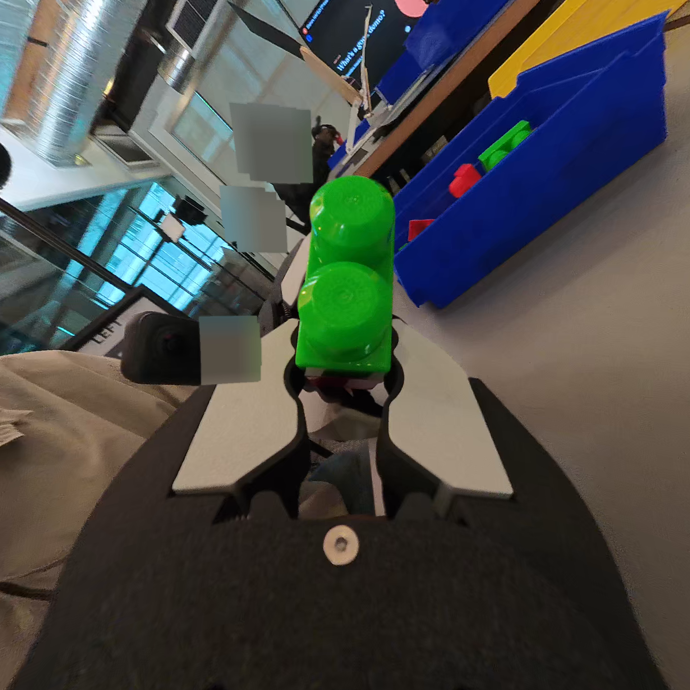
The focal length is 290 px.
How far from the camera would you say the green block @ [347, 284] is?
From the viewpoint of this photo, the green block @ [347, 284] is 8.1 centimeters away.

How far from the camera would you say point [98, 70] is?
From the viewpoint of this photo, point [98, 70] is 251.3 centimeters away.

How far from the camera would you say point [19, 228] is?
From the viewpoint of this photo, point [19, 228] is 311.0 centimeters away.

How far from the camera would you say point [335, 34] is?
From the viewpoint of this photo, point [335, 34] is 283.8 centimeters away.

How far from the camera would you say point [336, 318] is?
From the viewpoint of this photo, point [336, 318] is 7.9 centimeters away.

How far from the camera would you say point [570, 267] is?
From the viewpoint of this photo, point [570, 267] is 27.3 centimeters away.

